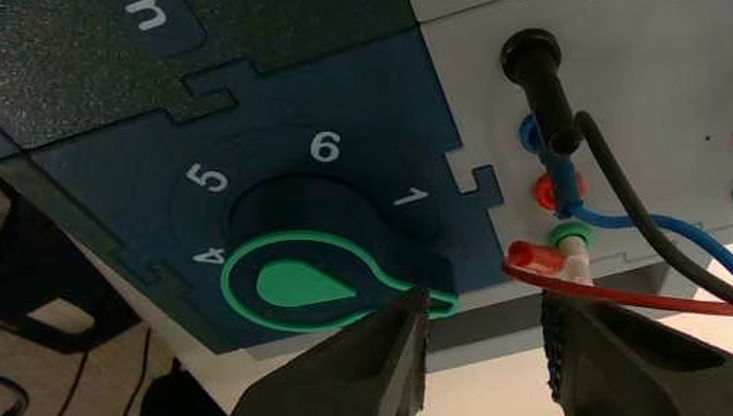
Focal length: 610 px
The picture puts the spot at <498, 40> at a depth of 0.135 meters.
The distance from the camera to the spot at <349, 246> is 0.155 meters.
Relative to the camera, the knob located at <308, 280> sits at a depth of 0.164 meters.
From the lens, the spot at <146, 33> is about 0.136 meters away.
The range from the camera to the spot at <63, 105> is 0.151 meters.
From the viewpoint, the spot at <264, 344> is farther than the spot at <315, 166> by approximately 0.063 meters.
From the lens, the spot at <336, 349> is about 0.098 meters away.
